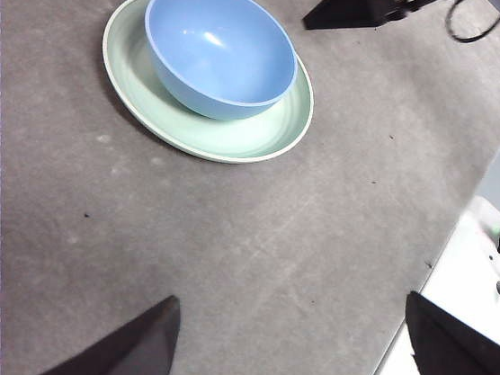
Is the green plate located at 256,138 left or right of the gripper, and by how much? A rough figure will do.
left 4 centimetres
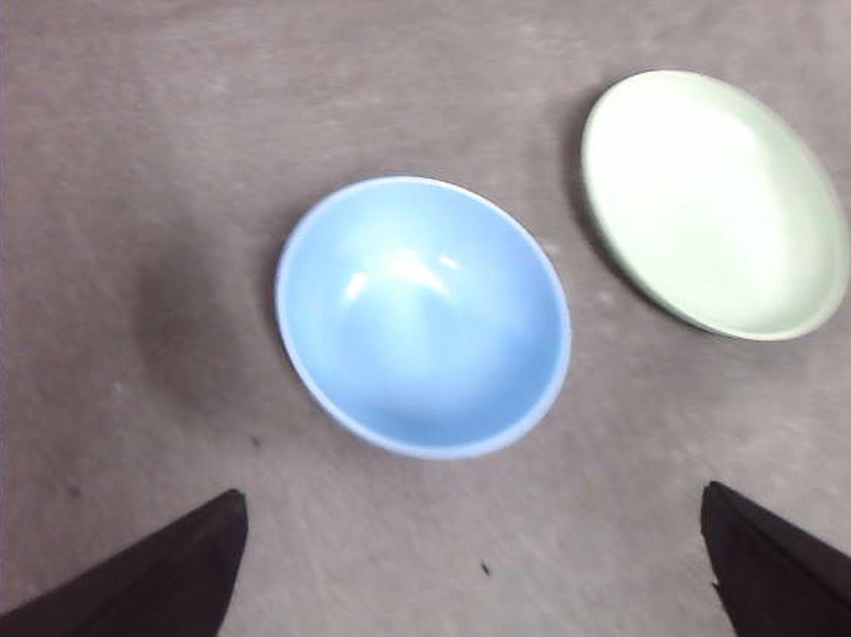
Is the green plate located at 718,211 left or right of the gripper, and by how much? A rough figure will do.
right 17 centimetres
